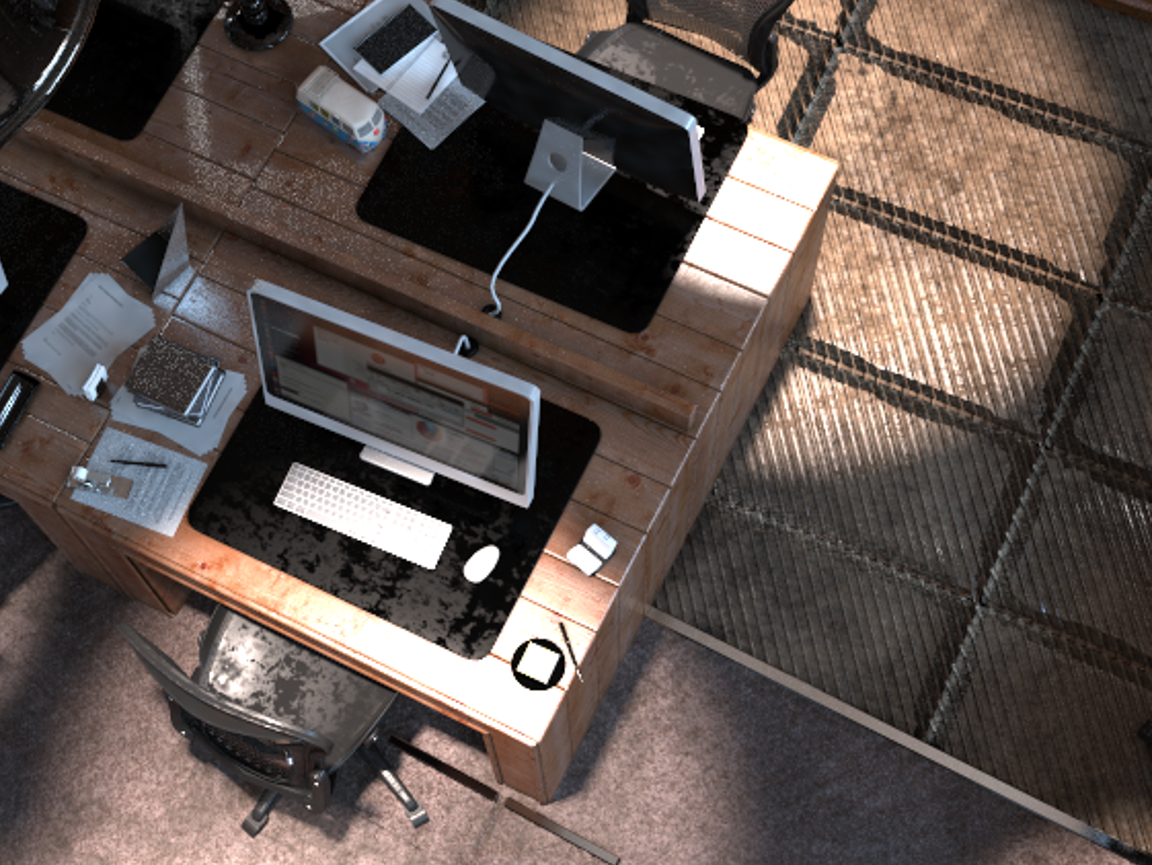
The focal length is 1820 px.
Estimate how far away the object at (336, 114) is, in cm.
485.6
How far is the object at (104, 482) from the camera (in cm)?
457.1
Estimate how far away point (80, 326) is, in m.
4.742
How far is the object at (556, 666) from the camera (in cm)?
434.1
